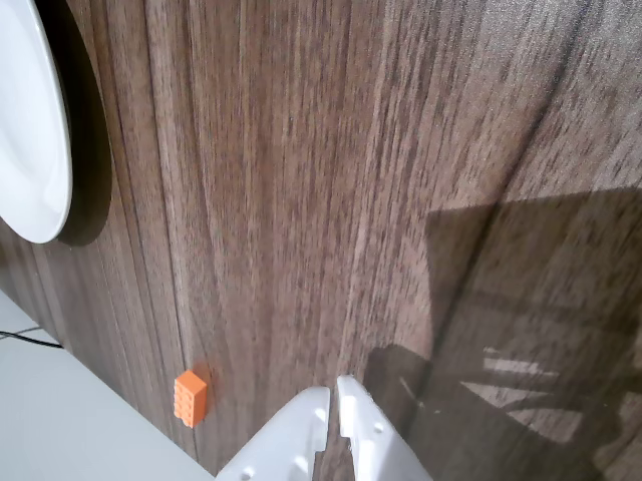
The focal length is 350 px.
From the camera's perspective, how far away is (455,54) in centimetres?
8.3

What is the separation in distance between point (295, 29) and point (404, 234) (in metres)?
0.07

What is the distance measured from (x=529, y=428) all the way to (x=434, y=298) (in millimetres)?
49

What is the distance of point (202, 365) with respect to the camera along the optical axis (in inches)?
8.54

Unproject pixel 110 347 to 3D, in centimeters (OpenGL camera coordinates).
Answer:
(-15.9, -7.4, -30.5)

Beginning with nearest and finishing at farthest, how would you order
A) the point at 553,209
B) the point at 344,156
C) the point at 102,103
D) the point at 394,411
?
1. the point at 553,209
2. the point at 344,156
3. the point at 394,411
4. the point at 102,103

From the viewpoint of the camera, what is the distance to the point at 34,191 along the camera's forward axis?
0.808 feet

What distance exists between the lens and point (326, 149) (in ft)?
0.37

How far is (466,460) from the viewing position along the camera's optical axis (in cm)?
12.6

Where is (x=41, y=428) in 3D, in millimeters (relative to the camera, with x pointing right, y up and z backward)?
(-234, -154, -323)

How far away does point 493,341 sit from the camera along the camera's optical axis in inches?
4.08

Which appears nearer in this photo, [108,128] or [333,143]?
[333,143]

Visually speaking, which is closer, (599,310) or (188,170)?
(599,310)

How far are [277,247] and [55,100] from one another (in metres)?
0.13

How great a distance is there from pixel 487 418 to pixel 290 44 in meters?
0.13

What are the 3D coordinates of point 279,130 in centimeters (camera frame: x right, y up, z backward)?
(-0.5, 4.6, -12.0)

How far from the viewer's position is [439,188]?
0.10 metres

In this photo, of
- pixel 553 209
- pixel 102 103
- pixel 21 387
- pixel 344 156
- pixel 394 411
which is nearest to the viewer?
pixel 553 209

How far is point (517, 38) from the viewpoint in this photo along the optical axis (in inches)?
2.95

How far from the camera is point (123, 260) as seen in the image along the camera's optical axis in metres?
0.23

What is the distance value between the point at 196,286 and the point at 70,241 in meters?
0.14

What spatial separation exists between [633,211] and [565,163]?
0.057ft

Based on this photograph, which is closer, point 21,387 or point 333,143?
point 333,143
